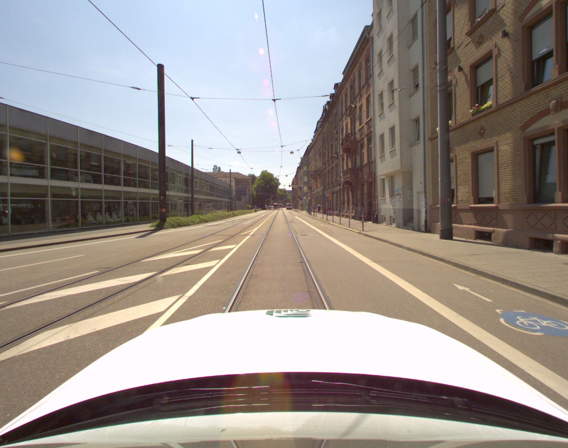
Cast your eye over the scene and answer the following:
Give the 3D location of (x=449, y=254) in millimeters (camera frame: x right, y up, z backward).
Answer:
(4706, -844, -7896)

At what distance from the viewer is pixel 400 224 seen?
1698 cm

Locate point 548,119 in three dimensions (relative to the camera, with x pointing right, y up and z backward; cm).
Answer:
(724, 282, -735)

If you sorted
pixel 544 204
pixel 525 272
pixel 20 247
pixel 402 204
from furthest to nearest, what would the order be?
pixel 402 204
pixel 20 247
pixel 544 204
pixel 525 272

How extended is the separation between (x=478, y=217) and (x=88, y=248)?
1522 cm

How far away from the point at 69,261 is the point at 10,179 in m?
11.2

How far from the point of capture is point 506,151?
880 centimetres

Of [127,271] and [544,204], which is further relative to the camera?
[544,204]

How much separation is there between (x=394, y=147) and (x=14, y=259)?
1798 centimetres

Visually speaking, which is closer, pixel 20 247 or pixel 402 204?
pixel 20 247

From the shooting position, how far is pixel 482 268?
20.7ft

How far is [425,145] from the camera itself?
44.3 feet

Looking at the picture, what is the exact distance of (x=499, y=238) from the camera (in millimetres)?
9258

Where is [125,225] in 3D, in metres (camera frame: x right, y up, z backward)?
(-13.15, -0.09, -23.01)

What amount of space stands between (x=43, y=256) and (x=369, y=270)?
10772 mm

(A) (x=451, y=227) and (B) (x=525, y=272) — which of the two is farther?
(A) (x=451, y=227)

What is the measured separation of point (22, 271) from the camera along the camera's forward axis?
7.20 metres

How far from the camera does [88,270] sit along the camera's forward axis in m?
6.95

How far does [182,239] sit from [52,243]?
19.6 feet

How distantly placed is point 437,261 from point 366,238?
525 cm

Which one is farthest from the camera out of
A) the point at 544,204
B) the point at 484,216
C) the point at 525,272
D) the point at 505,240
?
the point at 484,216

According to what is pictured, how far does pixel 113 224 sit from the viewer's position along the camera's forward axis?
22.0 m

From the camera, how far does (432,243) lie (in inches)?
394
